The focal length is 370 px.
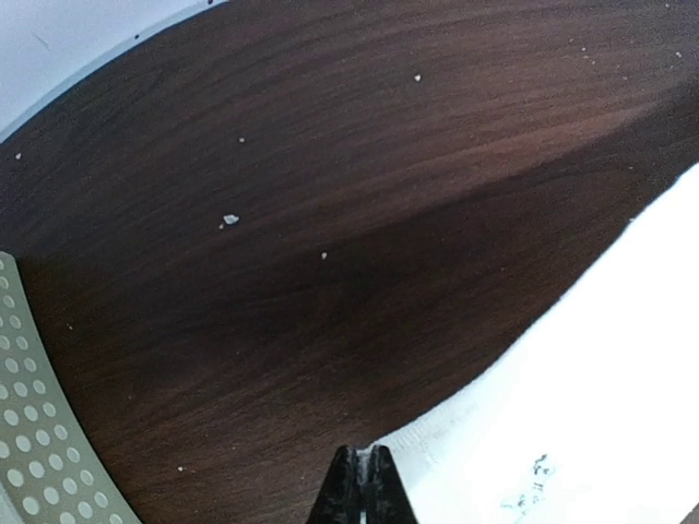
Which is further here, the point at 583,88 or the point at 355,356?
the point at 583,88

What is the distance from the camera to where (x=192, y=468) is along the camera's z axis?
0.556ft

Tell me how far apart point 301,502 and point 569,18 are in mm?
383

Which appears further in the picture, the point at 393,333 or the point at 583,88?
the point at 583,88

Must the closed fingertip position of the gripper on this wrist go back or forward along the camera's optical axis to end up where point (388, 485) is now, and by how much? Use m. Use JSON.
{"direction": "back", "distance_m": 0.022}

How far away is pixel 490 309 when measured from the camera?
18.1cm

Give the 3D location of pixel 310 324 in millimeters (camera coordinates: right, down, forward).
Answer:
(-24, 26, 180)

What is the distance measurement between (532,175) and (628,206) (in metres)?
0.073

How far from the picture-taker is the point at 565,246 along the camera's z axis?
0.608 feet

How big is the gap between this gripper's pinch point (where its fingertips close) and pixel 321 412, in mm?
85

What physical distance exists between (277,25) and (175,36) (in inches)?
3.16

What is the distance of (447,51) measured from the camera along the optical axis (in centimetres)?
20.3

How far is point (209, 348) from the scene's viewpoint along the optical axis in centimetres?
17.9

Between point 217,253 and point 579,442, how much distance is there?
0.235m

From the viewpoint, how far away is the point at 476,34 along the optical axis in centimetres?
20.6

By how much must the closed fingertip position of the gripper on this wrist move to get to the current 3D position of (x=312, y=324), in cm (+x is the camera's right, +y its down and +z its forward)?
(-2.4, -2.7, 8.7)

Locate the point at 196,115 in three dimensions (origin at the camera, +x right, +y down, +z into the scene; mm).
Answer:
(-100, -98, 198)

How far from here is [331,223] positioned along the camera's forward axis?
0.188 meters

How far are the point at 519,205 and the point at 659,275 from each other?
12.6cm

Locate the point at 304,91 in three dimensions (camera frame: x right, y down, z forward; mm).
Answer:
(-32, -108, 199)

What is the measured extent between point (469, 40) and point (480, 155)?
0.295 feet

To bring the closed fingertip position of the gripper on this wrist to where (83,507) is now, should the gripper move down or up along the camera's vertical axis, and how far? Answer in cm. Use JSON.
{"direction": "down", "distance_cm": 7.1}

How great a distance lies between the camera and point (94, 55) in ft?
0.706

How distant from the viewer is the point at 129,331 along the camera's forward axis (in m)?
0.180
